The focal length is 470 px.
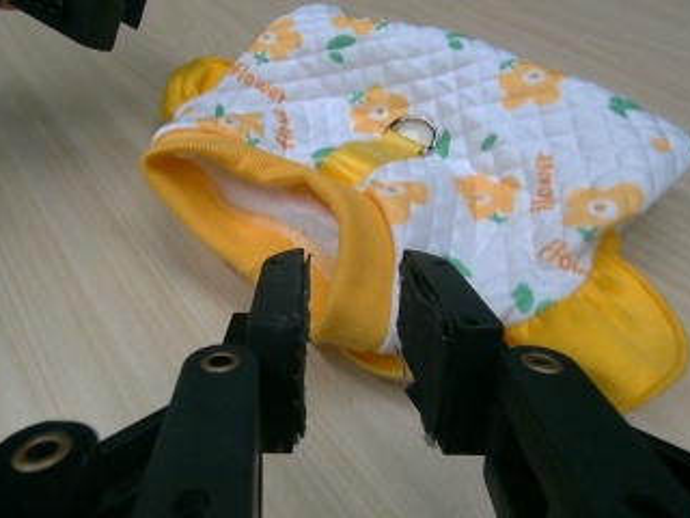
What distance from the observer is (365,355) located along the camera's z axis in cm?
16.5

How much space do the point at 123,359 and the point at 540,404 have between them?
0.514 ft

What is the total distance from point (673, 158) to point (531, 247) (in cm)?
6.5

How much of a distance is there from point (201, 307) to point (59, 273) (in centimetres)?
6.9

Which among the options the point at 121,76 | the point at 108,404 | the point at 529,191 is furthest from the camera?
the point at 121,76

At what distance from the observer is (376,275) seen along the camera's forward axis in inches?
6.21

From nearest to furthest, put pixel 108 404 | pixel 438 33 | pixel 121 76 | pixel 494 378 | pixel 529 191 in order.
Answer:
pixel 494 378 → pixel 108 404 → pixel 529 191 → pixel 438 33 → pixel 121 76

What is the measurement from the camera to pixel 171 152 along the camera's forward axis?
0.181 meters

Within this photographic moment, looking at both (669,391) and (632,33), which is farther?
(632,33)

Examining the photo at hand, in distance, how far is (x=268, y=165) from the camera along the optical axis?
18.4 cm

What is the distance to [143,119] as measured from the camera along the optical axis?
0.858 ft

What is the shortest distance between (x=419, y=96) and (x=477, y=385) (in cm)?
17.8

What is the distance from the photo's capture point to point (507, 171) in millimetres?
200

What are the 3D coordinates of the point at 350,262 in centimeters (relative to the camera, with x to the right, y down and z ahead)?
(0.1, 0.1, 15.6)

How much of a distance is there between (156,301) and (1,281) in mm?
73

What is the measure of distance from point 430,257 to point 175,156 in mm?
127

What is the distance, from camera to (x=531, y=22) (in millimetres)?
321

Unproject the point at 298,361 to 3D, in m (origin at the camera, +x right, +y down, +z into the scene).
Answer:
(-0.008, 0.016, 0.075)

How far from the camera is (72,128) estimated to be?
0.257 meters

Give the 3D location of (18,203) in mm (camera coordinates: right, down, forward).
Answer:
(-163, -28, 221)

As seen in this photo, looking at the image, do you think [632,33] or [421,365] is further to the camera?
[632,33]

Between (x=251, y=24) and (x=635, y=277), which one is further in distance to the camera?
(x=251, y=24)

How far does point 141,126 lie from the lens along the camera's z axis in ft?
0.846
